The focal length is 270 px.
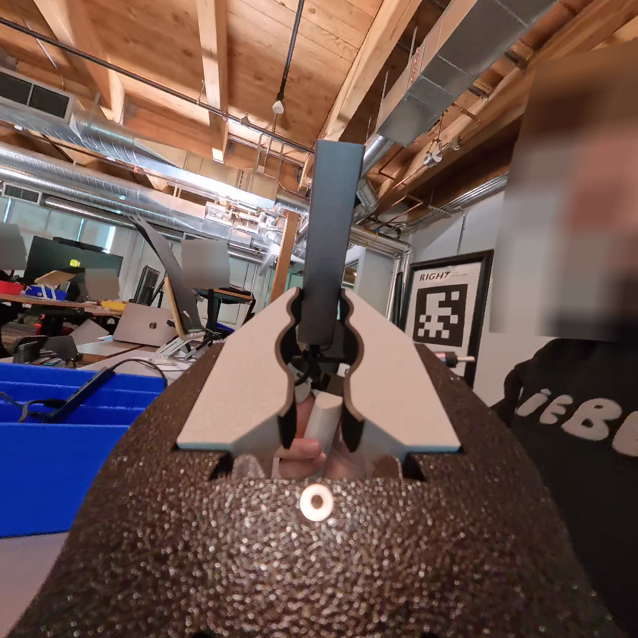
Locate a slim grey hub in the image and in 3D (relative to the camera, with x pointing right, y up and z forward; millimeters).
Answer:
(333, 235), at (7, 41, 130)

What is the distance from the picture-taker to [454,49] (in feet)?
4.871

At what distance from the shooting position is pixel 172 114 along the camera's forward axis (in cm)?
357.9

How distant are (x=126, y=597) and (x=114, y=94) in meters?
4.694

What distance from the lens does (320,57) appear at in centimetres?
246.3

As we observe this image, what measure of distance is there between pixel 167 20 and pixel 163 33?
0.166 metres

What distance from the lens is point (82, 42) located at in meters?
2.487

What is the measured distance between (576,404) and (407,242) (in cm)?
413.0

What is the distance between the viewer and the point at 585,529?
22.7 cm

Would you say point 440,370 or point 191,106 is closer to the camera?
point 440,370

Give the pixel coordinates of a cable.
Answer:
(140,361)

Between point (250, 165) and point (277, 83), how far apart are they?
137.8 centimetres

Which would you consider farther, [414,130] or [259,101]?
[259,101]

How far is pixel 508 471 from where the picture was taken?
0.059m

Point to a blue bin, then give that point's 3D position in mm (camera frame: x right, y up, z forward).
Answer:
[52, 449], at (-230, -112, 230)

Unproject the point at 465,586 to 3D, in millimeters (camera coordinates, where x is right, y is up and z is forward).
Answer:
(22, -41, 41)

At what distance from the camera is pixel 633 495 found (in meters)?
0.217

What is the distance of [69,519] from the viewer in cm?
24.3

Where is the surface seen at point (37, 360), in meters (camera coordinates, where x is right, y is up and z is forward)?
(-0.642, -0.094, 0.610)

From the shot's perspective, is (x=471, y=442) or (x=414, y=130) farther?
(x=414, y=130)
